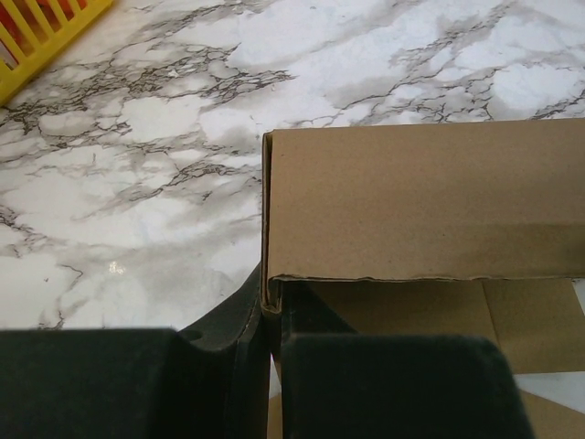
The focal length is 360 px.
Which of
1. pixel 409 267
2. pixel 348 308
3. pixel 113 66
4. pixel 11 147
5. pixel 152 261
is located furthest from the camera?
pixel 113 66

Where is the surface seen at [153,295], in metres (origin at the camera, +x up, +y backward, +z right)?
(-0.040, -0.197, -0.078)

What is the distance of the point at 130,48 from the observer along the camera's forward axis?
0.282 m

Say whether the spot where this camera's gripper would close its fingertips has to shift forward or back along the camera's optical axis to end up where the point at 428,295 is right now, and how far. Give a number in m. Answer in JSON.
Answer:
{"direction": "forward", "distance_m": 0.037}

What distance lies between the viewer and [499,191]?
9.6 cm

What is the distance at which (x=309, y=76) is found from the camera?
26.4 centimetres

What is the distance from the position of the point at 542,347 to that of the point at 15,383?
0.688ft

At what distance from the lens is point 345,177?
0.330 feet

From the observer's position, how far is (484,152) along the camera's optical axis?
0.105 m

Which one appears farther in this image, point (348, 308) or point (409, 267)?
point (348, 308)

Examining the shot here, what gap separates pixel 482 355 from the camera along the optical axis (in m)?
0.033

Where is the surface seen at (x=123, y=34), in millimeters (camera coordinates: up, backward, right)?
(156, -291, -140)

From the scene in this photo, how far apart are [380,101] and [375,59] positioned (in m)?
0.041

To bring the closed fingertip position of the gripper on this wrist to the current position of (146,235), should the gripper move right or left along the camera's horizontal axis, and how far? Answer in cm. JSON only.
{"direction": "left", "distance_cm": 8.2}

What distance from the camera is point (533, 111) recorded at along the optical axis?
245 mm

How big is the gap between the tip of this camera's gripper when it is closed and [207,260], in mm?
71

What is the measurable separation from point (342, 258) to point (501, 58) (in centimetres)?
26.8

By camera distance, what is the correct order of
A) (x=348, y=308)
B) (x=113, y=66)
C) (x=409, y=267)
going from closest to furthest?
(x=409, y=267) → (x=348, y=308) → (x=113, y=66)

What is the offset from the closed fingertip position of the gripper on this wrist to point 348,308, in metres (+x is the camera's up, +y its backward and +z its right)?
(-0.024, -0.032, 0.034)

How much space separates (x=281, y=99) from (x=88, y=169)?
139 millimetres

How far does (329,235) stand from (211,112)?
7.69 inches

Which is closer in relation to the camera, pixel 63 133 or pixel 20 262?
pixel 20 262

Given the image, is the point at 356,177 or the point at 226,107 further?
the point at 226,107

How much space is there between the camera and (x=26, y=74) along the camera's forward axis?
0.844 ft

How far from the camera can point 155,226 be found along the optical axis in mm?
215

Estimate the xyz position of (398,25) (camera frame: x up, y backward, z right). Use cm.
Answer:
(16.0, -28.6, 8.3)

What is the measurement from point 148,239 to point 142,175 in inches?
1.84
